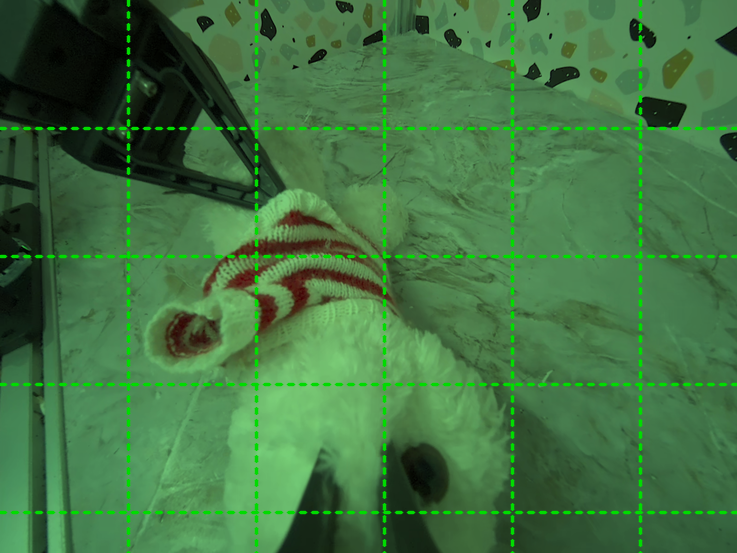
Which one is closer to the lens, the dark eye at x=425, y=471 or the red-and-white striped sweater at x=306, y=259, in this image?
dark eye
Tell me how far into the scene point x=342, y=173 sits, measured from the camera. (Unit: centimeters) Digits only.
38.8
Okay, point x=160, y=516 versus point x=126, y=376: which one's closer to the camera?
point x=160, y=516
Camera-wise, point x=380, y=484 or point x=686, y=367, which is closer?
point x=380, y=484
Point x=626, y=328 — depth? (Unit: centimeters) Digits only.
26.0
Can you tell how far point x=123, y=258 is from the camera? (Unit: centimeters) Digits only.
31.2
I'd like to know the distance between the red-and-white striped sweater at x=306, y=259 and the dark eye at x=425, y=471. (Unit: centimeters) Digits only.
8.7
